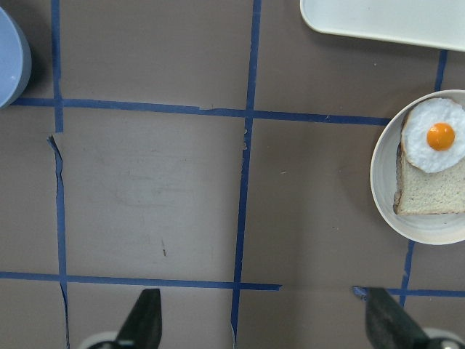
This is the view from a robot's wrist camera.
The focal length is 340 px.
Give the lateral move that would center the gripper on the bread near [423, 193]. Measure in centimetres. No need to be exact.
Right 23 centimetres.
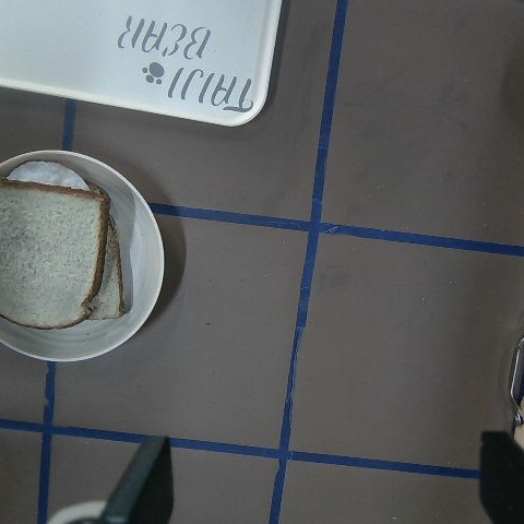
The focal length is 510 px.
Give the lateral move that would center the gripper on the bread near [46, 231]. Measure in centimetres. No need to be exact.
Left 23 centimetres.
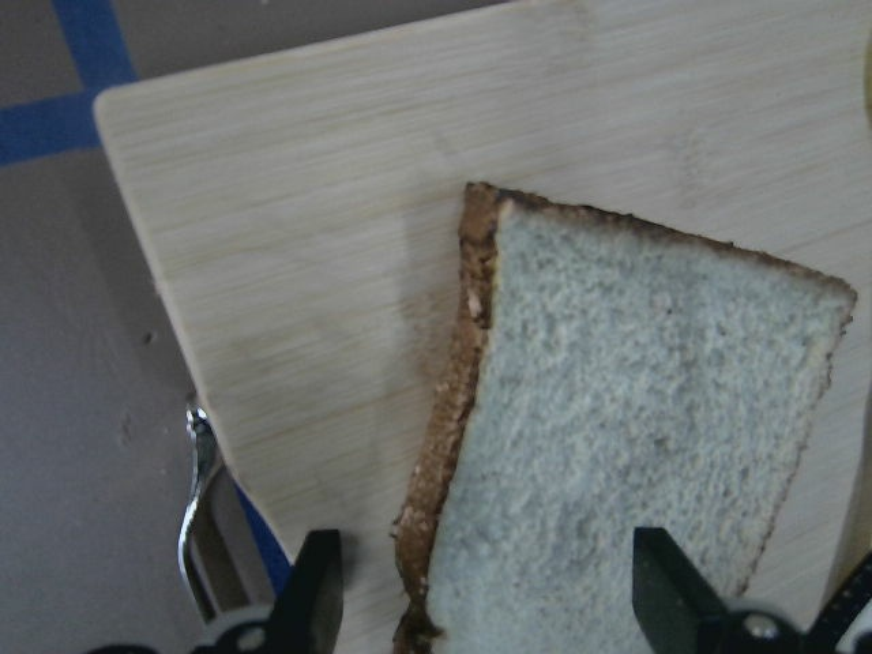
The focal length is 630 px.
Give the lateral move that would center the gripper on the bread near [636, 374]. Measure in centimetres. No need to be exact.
Right 3 centimetres.
